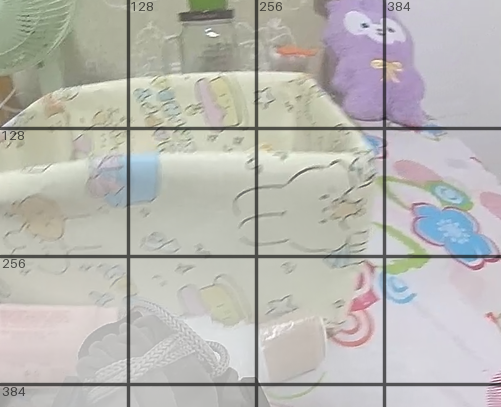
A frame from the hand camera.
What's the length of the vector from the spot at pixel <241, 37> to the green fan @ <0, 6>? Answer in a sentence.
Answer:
The actual distance between the spot at pixel <241, 37> and the green fan @ <0, 6> is close to 365 mm.
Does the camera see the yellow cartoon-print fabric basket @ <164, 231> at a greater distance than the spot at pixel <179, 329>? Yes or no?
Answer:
yes
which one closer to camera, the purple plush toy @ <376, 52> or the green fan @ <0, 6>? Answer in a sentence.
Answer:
Between the purple plush toy @ <376, 52> and the green fan @ <0, 6>, the one more in the foreground is the green fan.
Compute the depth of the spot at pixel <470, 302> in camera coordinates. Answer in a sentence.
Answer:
Seen from the camera, the spot at pixel <470, 302> lies at a depth of 210 mm.
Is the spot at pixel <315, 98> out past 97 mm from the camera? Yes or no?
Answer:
yes
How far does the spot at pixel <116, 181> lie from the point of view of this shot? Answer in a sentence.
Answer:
From the lens, the spot at pixel <116, 181> is about 133 mm away.
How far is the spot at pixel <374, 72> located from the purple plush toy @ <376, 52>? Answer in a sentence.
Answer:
As the crow flies, the spot at pixel <374, 72> to the purple plush toy @ <376, 52> is 32 mm.
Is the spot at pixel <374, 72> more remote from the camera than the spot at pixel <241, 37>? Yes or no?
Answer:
no
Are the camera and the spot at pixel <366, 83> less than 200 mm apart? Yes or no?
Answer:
no
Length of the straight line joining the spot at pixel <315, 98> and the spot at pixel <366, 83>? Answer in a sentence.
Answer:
The 3D distance between the spot at pixel <315, 98> and the spot at pixel <366, 83> comes to 300 mm.
